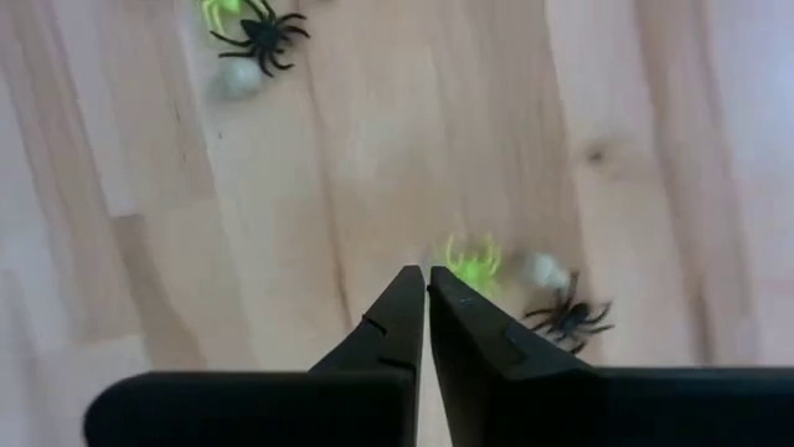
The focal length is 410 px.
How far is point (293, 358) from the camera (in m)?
0.159
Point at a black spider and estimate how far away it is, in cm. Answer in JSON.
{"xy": [268, 31], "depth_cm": 14.6}
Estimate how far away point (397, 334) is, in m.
0.069
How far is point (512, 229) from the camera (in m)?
0.152
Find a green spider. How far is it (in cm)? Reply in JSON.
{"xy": [475, 271], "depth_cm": 15.4}
